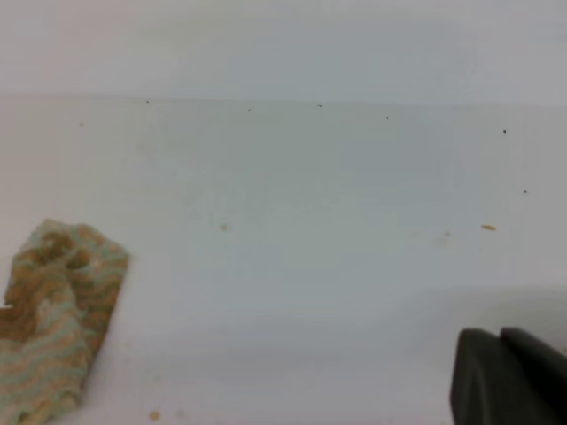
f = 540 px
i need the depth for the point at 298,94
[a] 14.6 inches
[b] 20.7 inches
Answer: [b] 20.7 inches
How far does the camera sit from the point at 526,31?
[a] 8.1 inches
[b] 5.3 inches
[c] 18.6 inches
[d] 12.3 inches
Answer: [c] 18.6 inches
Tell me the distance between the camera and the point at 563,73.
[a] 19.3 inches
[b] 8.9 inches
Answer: [a] 19.3 inches
